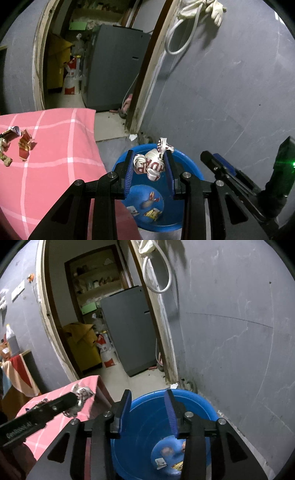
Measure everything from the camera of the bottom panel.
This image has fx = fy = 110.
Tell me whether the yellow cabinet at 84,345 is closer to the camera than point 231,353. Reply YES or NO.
NO.

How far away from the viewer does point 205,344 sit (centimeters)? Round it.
Approx. 56 cm.

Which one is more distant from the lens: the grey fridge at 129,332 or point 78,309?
Point 78,309.

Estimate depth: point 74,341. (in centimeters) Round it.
Approx. 135 cm.

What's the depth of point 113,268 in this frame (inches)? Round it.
Approx. 53 in.

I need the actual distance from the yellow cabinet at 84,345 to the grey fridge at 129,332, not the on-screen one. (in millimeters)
Approx. 827 mm.

